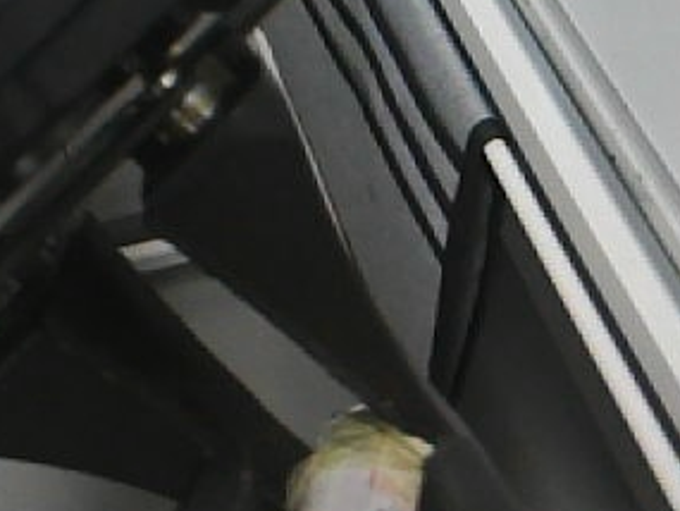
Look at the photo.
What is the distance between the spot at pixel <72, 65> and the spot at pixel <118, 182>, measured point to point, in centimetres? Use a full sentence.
The straight-line distance between the spot at pixel <72, 65> and the spot at pixel <118, 182> is 3.9 cm.
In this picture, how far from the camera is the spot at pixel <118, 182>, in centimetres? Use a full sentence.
The estimated depth of the spot at pixel <118, 182> from the camera is 17.1 cm.
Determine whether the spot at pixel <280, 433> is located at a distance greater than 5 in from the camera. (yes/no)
Yes.
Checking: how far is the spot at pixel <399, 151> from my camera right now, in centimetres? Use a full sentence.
Measured from the camera, the spot at pixel <399, 151> is 63.4 cm away.
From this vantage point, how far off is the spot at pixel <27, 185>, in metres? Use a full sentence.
The spot at pixel <27, 185> appears at a camera distance of 0.139 m.
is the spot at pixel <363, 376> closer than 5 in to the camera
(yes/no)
No.
